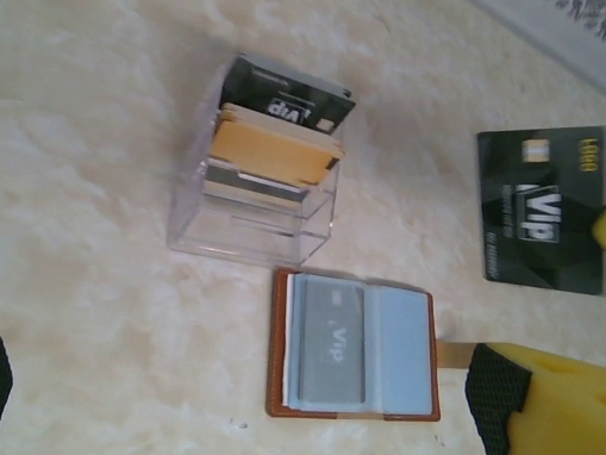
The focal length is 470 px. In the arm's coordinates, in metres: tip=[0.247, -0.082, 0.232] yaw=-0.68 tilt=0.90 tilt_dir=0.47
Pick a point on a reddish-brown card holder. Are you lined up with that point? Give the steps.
Reddish-brown card holder: pixel (405, 353)
Where the gripper would land if lowered vertically: (68, 358)
Offset right in the image ≈ 0.255 m
Offset up in the image ≈ 0.006 m
Image right, in the arm's axes = (cos(yaw), sin(yaw)) = (cos(-0.68), sin(-0.68)) = (0.778, -0.629)
Image up, in the arm's axes = (-sin(yaw), cos(yaw)) = (0.629, 0.778)
Move = offset right × image right + offset up × image up = 0.255 × (0.778, -0.629) + 0.006 × (0.629, 0.778) = (0.202, -0.156) m
New position = tip + move = (0.247, -0.082) + (0.202, -0.156) = (0.449, -0.238) m
Length of the move = √(0.202² + (-0.156)²) = 0.255 m
Lined up (within 0.02 m)? 0.255 ≥ 0.02, so no
